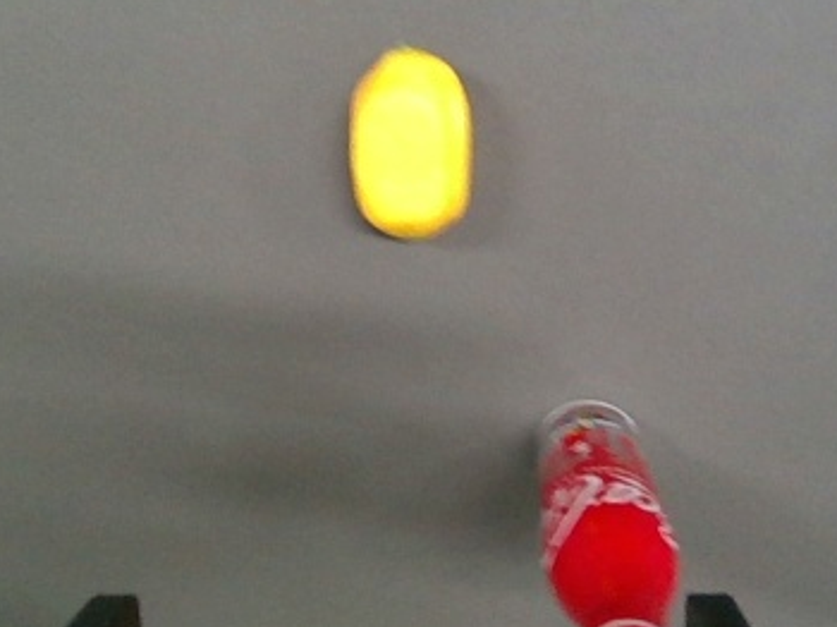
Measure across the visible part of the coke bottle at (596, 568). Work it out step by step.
Actual span ≈ 4.8 cm
Opposite edges: (553, 584), (675, 542)
Apparent span = sqrt((675 - 553)^2 + (584 - 542)^2) = 129 px
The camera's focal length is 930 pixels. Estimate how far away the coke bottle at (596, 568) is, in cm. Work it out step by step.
Depth = focal length * actual span / apparent span = 930 * 4.8 / 129 = 34.6 cm
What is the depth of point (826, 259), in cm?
43.5
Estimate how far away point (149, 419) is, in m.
0.463
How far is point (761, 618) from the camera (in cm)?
48.5
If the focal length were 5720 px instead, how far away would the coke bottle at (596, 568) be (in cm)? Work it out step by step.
Depth = focal length * actual span / apparent span = 5720 * 4.8 / 129 = 212.8 cm
